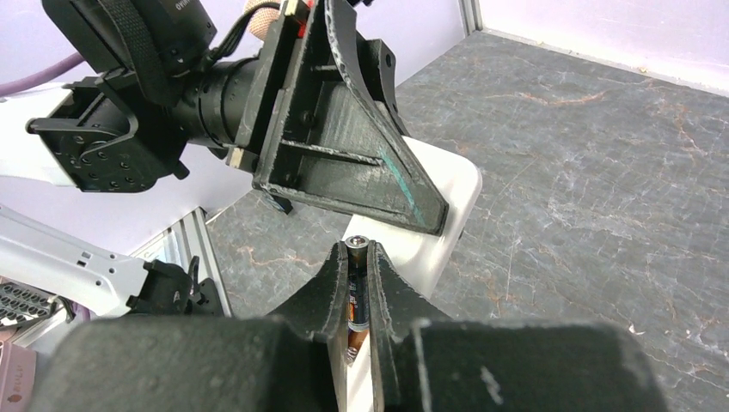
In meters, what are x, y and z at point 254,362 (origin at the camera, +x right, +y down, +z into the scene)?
(-0.009, 0.013, 0.032)

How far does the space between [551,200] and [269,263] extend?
1.385 feet

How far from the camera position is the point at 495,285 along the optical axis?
17.07 inches

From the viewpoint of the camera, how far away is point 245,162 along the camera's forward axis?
0.17 meters

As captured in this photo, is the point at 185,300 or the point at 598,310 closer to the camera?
the point at 598,310

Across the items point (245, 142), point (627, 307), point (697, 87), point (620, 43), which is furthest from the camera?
point (620, 43)

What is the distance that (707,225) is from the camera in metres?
0.39

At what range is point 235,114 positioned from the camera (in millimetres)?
204

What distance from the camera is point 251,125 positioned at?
176mm

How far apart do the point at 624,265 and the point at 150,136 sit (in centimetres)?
45.9

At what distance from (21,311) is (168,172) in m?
0.72

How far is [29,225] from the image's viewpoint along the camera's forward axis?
0.37 metres

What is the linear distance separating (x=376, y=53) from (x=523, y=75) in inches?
21.45

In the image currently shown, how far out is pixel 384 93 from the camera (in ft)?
0.66

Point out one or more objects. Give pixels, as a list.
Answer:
- dark battery [358,296]

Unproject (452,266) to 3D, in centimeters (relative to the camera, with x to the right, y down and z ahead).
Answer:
(11.4, 7.6, 47.0)

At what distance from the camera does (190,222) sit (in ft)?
2.45

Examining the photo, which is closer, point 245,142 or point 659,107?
point 245,142
